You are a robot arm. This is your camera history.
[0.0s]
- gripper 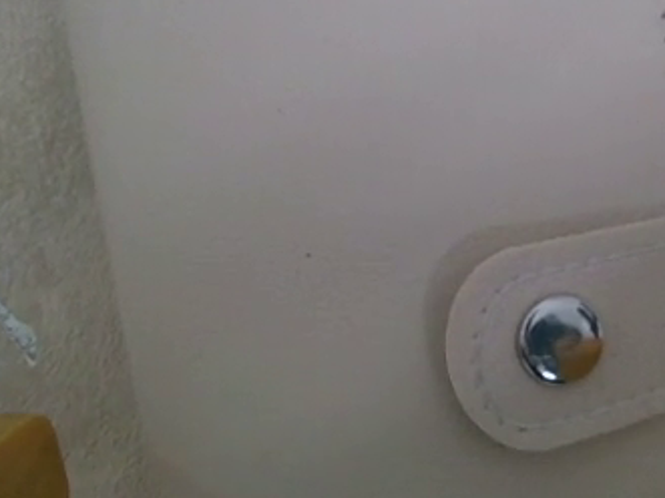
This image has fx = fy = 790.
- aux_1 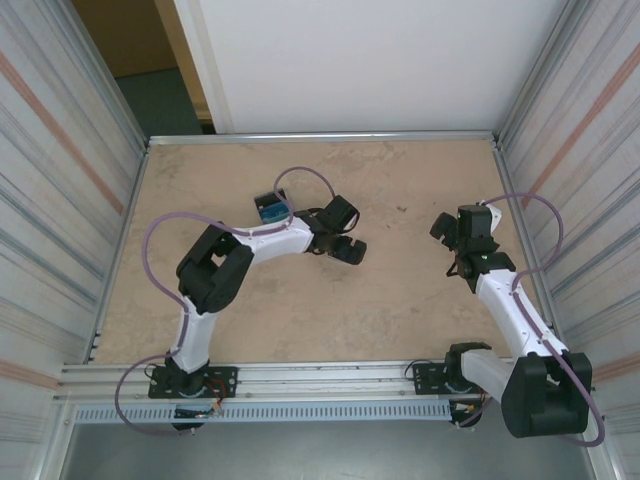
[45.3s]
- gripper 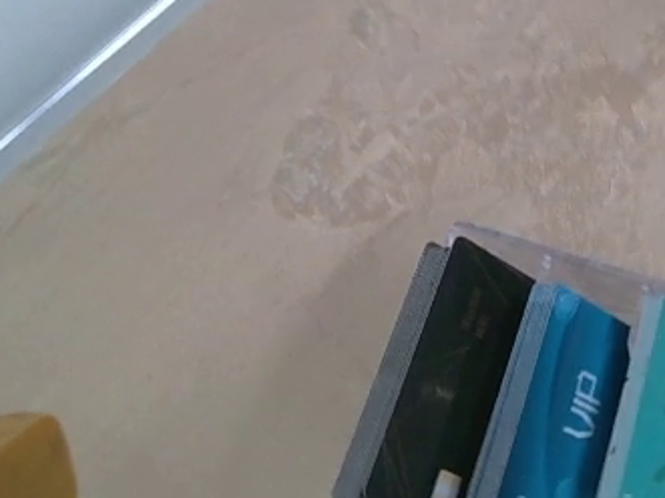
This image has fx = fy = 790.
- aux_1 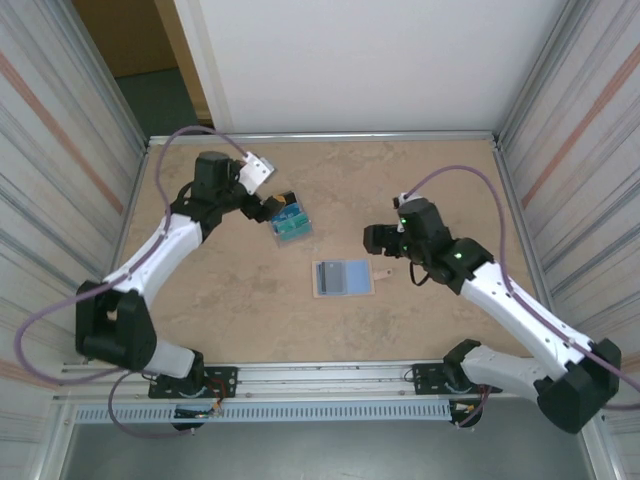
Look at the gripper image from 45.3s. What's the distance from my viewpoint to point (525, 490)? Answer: 23.7 cm.
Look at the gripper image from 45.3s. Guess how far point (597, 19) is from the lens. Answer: 36.0 cm.
